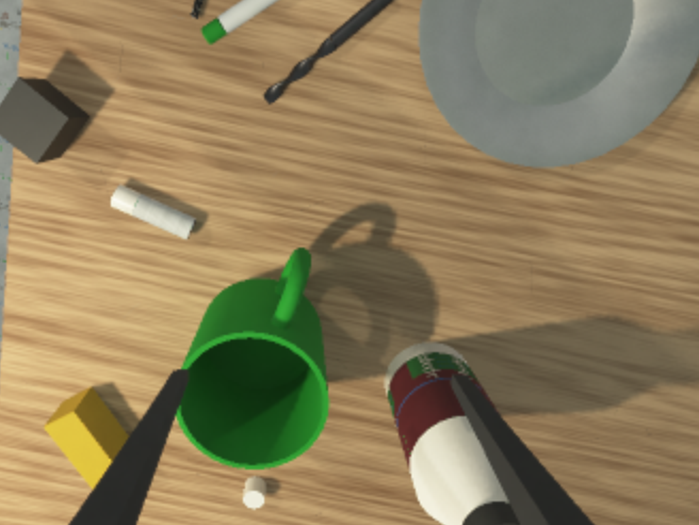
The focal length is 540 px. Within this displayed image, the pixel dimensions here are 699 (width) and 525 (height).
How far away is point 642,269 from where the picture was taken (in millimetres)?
365

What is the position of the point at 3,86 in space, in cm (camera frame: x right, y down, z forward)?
(-61.7, -31.1, 88.8)

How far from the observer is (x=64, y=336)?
0.340 meters

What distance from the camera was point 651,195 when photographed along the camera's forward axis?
0.351 meters

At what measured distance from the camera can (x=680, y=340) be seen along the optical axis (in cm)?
38.2

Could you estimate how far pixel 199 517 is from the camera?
1.283ft

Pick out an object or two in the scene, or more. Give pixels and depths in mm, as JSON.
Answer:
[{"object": "plate", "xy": [565, 9], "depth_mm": 311}, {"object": "cube", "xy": [37, 120], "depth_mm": 271}, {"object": "bottle", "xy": [454, 459], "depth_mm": 263}, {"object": "battery", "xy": [152, 212], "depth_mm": 309}, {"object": "mug", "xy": [254, 378], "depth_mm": 358}]

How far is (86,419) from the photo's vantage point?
0.330m

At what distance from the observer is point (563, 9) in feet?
1.018

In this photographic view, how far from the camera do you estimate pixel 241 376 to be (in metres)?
0.356
